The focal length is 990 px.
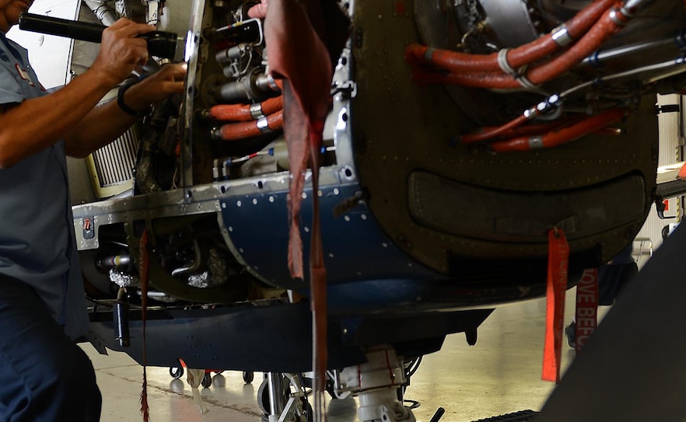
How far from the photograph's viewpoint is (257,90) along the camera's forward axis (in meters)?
2.44

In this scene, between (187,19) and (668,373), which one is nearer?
(668,373)

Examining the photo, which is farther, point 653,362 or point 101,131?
point 101,131

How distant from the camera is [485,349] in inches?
412

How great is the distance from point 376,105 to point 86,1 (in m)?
1.44

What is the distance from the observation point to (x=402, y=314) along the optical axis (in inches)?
109

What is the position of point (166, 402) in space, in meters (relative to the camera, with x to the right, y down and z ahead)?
(-1.49, 1.62, 8.33)

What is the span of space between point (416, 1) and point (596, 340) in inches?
49.2

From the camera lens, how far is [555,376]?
6.09 ft

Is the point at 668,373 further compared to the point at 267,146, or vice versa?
the point at 267,146

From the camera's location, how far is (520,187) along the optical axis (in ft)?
7.83

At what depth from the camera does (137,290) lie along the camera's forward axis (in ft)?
10.5

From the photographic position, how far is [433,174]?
224 cm

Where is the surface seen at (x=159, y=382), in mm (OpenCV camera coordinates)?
(-1761, 1657, 9483)

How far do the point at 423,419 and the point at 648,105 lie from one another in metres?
4.36

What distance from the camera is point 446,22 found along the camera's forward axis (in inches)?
88.1

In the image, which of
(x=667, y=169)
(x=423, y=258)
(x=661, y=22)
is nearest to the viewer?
(x=661, y=22)

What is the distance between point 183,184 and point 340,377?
0.76 m

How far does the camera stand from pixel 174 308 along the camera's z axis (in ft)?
10.7

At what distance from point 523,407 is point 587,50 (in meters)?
5.75

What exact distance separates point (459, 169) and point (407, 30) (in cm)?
33

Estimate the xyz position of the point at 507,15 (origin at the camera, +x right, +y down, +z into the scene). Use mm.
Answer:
(346, -409, 2083)

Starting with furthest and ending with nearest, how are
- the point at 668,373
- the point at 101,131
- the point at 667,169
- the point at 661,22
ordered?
the point at 667,169 → the point at 101,131 → the point at 661,22 → the point at 668,373
